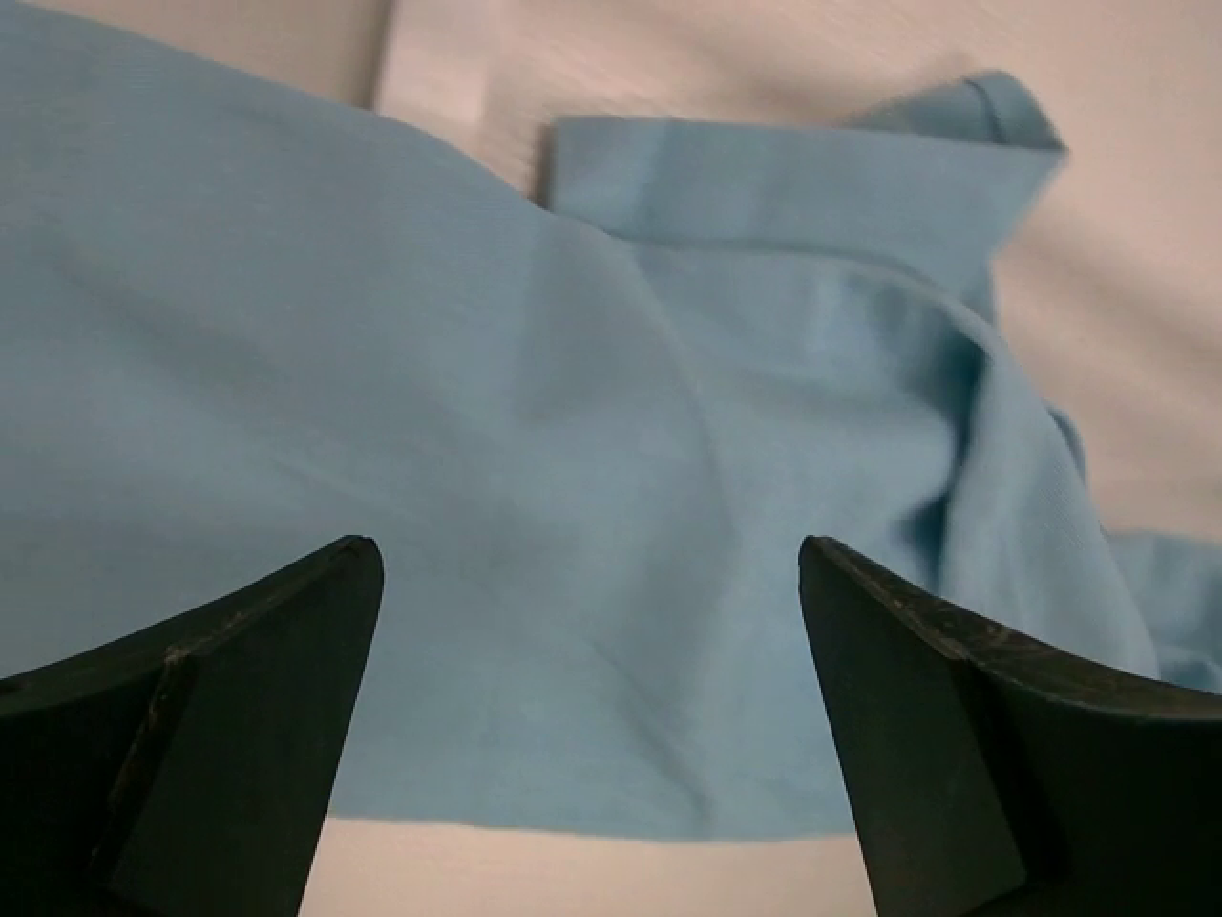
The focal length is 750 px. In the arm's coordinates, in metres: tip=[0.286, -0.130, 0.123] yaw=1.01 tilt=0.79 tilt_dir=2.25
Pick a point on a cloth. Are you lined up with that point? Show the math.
Cloth: pixel (294, 329)
Where the gripper would land if lowered vertically: (499, 471)
Gap right in the picture ≈ -0.061 m
Gap up in the picture ≈ 0.048 m
Picture right, in the arm's axes = (cos(yaw), sin(yaw)) = (cos(1.01), sin(1.01)) = (0.532, 0.847)
Picture up, in the arm's axes = (-sin(yaw), cos(yaw)) = (-0.847, 0.532)
Move = gap right · picture right + gap up · picture up = -0.061 · (0.532, 0.847) + 0.048 · (-0.847, 0.532) = (-0.073, -0.026) m
New position = tip + move = (0.286, -0.130) + (-0.073, -0.026) = (0.213, -0.156) m
Length of the move = √((-0.073)² + (-0.026)²) = 0.077 m
Lined up (within 0.02 m)? 0.077 ≥ 0.02, so no
